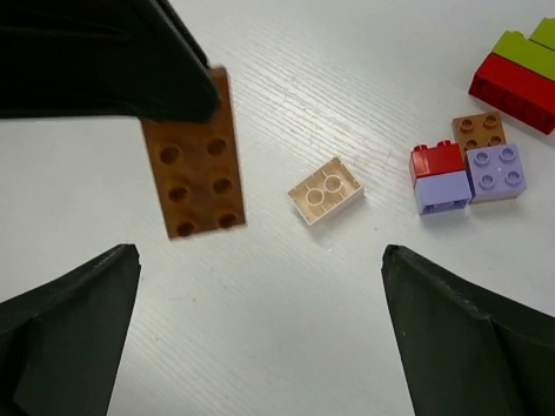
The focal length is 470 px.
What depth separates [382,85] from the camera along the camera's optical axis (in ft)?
1.19

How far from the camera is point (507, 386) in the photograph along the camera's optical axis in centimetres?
7.5

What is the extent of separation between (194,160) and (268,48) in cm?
27.2

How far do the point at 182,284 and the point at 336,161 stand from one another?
6.00 inches

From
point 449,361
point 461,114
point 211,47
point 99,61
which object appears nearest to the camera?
point 449,361

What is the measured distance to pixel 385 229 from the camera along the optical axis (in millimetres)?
339

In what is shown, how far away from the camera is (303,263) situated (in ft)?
1.14

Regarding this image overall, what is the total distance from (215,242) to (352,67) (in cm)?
17.8

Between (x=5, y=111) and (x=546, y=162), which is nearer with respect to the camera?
(x=5, y=111)

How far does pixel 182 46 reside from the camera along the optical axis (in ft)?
0.41

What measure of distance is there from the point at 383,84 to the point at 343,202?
4.16 inches

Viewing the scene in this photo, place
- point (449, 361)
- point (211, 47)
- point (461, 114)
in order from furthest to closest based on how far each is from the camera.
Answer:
point (211, 47), point (461, 114), point (449, 361)

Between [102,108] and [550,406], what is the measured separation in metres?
0.12

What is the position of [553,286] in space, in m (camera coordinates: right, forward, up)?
(0.178, 0.307, -0.051)

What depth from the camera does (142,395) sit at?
351 millimetres

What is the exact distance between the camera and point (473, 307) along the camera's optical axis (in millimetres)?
92

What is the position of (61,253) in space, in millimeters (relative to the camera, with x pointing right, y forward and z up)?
(-187, 394, -39)

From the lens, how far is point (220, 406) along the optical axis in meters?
0.34

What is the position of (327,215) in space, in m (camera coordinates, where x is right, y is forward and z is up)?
(0.035, 0.333, -0.005)

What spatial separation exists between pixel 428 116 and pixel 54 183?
32.6 cm

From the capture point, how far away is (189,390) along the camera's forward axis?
1.127 ft

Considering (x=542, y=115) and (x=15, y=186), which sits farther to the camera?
(x=15, y=186)

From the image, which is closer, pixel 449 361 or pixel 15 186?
pixel 449 361
